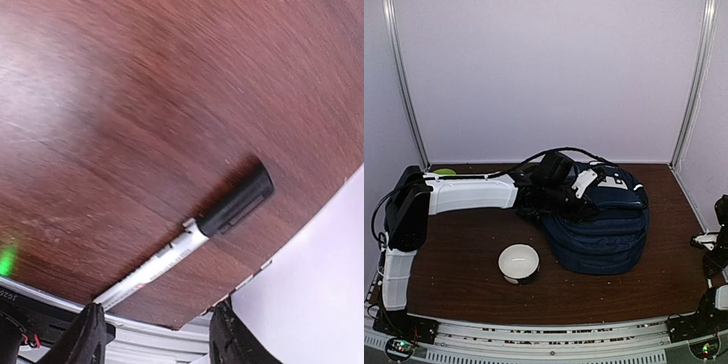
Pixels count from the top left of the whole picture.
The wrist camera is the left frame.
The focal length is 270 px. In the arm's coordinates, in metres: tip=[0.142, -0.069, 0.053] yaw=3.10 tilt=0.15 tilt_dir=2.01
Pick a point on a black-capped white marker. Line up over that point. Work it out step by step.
Black-capped white marker: pixel (213, 229)
Where the gripper would land: (149, 229)
Gap right in the picture ≈ 0.029 m
Gap up in the picture ≈ 0.008 m
Picture right, in the arm's axes = (cos(yaw), sin(yaw)) = (cos(3.10), sin(3.10)) = (-0.999, 0.042)
Picture up, in the arm's axes = (-sin(yaw), cos(yaw)) = (-0.042, -0.999)
Move = gap right × picture right + gap up × picture up = 0.029 × (-0.999, 0.042) + 0.008 × (-0.042, -0.999) = (-0.029, -0.007) m
Goal = tip + move = (0.142, -0.069) + (-0.029, -0.007) = (0.113, -0.076) m
Distance to move = √((-0.029)² + (-0.007)²) = 0.030 m
Lined up before the move (within 0.02 m)? 0.030 ≥ 0.02, so no
